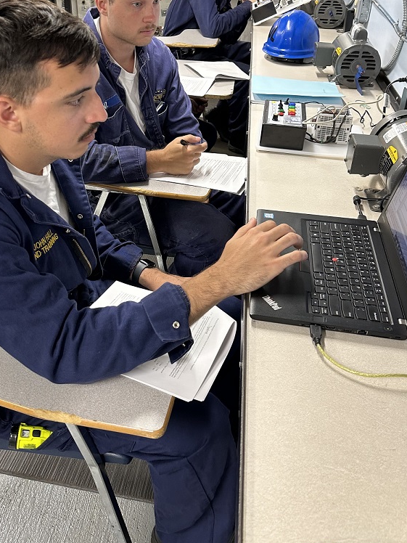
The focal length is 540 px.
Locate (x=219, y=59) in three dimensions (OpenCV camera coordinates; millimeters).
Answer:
(106, -1393, 3437)

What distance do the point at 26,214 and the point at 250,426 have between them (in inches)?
22.2

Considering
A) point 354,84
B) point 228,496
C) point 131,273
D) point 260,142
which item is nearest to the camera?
point 228,496

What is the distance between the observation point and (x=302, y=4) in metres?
2.90

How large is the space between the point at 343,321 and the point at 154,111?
126cm

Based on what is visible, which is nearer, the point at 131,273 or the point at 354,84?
the point at 131,273

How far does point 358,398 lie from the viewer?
2.85ft

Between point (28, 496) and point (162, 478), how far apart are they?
0.59 meters

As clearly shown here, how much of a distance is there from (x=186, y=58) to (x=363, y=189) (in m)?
2.22

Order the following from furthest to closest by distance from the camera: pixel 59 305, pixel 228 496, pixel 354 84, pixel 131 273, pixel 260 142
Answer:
pixel 354 84, pixel 260 142, pixel 131 273, pixel 228 496, pixel 59 305

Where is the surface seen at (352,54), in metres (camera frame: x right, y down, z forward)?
(0.61, -0.88, 2.15)

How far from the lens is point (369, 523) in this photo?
702 mm

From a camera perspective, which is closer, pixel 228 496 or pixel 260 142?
pixel 228 496

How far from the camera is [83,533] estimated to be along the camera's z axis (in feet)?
4.66

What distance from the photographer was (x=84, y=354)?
3.00 feet

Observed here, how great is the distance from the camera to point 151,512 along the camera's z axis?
1.48 m

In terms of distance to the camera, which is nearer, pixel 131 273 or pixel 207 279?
pixel 207 279

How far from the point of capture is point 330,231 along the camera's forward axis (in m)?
1.22

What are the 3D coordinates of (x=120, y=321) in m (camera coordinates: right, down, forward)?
(-0.15, 0.09, 0.96)

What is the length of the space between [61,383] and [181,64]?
2.35 m

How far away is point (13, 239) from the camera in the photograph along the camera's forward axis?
0.93 metres

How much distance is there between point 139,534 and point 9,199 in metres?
0.95

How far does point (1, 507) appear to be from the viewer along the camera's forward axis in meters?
1.47
